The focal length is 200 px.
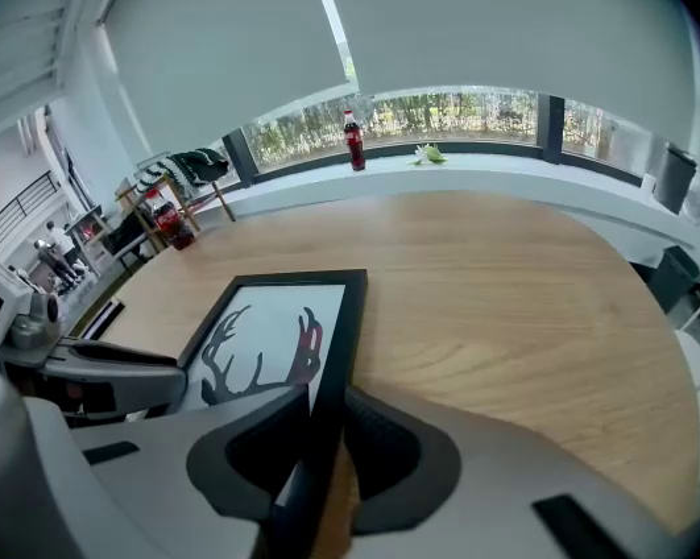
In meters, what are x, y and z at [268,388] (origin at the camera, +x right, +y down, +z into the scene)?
(-0.053, 0.072, 0.114)

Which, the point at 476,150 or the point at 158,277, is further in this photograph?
the point at 476,150

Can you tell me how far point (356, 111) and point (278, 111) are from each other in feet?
1.544

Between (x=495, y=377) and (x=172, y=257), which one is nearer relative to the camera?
(x=495, y=377)

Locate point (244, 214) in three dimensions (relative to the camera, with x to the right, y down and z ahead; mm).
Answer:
(-632, -405, 1080)

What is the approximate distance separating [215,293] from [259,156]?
139.9cm

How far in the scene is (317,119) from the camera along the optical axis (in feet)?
3.137

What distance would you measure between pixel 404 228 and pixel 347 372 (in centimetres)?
18.4

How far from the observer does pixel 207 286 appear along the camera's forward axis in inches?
9.23

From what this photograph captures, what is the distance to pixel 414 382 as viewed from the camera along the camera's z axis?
10.9 centimetres

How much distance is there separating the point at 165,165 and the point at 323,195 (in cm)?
83.5

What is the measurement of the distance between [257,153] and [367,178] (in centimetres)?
94.7

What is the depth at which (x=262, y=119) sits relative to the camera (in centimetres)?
99.7

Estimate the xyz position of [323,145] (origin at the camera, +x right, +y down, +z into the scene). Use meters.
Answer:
(-0.141, -0.802, 1.063)

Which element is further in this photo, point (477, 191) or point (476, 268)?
point (477, 191)

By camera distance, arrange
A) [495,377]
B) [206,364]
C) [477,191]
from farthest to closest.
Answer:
[477,191] → [206,364] → [495,377]

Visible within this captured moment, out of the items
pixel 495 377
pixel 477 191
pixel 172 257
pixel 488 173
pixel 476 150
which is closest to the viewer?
pixel 495 377

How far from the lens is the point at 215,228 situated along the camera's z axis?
17.50 inches

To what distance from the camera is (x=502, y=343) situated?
11.3 centimetres

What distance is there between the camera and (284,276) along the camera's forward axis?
191 mm

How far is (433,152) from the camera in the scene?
73.3 centimetres

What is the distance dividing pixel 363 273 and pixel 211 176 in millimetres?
1153

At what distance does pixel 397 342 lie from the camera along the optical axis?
0.431 feet
